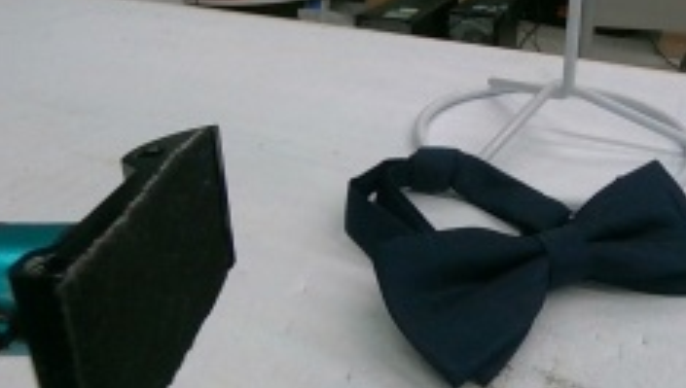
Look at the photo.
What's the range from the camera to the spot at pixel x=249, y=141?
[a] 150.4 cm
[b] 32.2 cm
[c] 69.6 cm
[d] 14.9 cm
[b] 32.2 cm
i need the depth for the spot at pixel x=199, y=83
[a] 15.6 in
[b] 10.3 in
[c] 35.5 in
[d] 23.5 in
[a] 15.6 in
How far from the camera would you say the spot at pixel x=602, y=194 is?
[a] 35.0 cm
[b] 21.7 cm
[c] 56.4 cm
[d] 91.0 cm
[b] 21.7 cm
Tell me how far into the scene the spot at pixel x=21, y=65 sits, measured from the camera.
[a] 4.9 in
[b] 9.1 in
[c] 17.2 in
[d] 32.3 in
[c] 17.2 in
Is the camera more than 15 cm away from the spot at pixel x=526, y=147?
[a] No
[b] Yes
[b] Yes
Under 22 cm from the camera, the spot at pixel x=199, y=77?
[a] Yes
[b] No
[b] No
